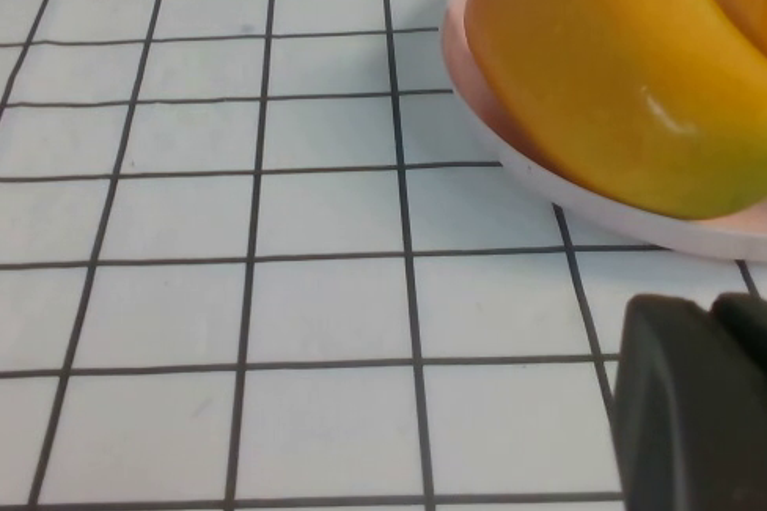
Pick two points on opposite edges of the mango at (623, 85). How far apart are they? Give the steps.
Actual span ≈ 6.6 cm
Edge pixels: (542, 160), (714, 3)
Apparent span = √((714 − 542)² + (160 − 3)²) = 233 px
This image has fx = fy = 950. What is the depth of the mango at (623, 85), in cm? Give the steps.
Depth = focal length × actual span / apparent span = 950 × 6.6 / 233 = 26.9 cm
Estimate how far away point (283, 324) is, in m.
0.274
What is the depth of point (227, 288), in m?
0.286
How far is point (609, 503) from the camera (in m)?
0.229
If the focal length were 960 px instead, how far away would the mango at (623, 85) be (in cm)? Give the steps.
Depth = focal length × actual span / apparent span = 960 × 6.6 / 233 = 27.2 cm
